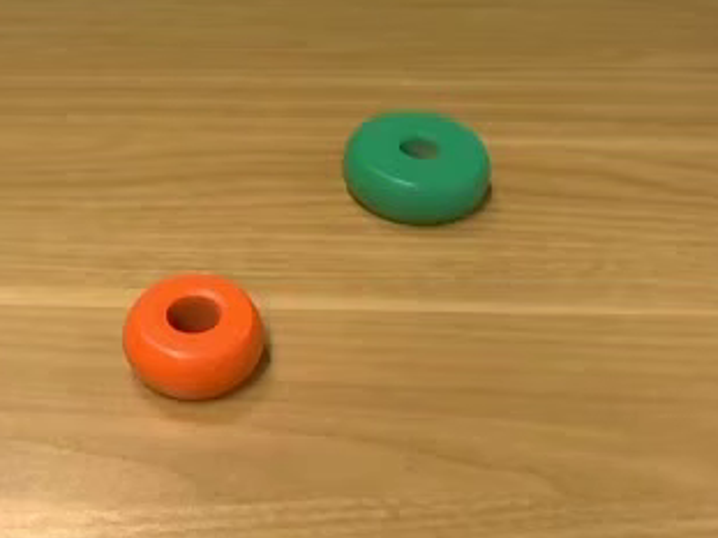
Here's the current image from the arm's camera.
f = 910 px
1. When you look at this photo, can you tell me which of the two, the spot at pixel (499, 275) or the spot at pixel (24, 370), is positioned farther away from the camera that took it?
the spot at pixel (499, 275)
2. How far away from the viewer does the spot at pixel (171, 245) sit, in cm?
32.9 centimetres
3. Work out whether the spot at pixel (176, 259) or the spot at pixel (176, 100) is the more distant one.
the spot at pixel (176, 100)
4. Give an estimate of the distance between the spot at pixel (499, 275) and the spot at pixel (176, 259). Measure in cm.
11.7 centimetres
